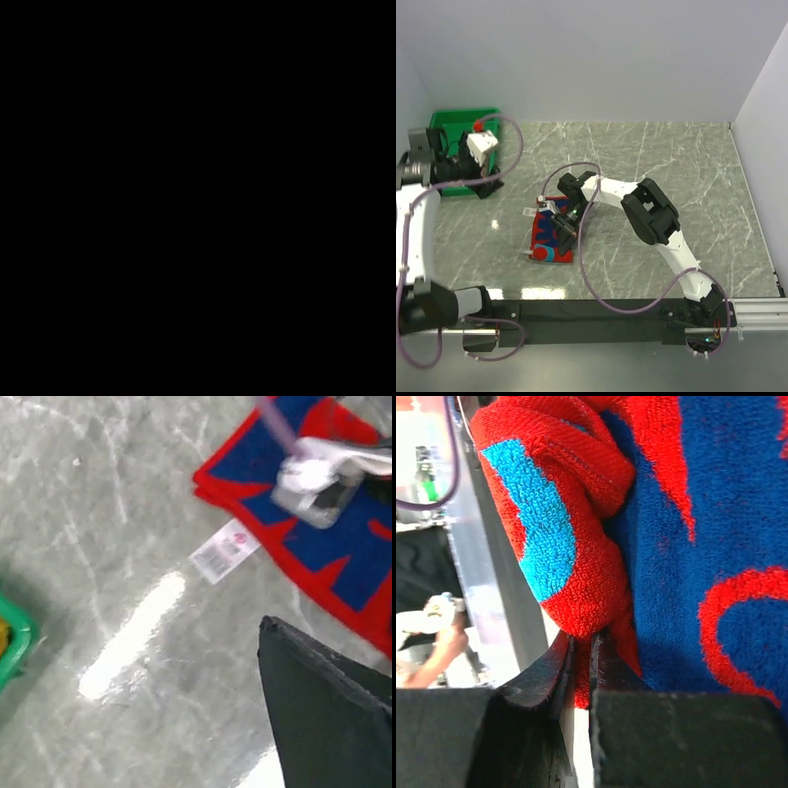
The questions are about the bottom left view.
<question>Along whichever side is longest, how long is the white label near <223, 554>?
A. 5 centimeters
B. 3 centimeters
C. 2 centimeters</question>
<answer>A.</answer>
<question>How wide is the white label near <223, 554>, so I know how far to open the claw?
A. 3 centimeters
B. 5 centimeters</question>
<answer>A.</answer>
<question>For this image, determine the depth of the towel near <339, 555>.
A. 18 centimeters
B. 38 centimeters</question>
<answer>B.</answer>
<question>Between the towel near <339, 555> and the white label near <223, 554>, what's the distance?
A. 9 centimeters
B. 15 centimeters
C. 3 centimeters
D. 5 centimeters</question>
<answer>A.</answer>
